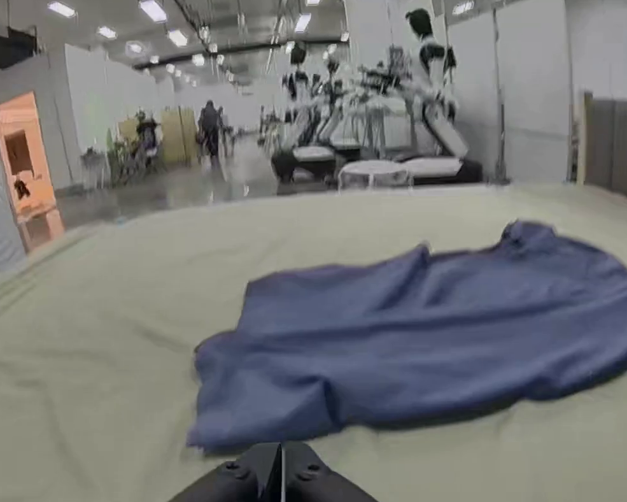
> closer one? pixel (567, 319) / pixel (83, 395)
pixel (83, 395)
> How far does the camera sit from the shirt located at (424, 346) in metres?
0.328 meters
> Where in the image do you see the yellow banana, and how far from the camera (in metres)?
not in this picture
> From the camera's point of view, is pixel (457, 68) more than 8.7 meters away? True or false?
false
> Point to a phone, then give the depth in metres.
not in this picture
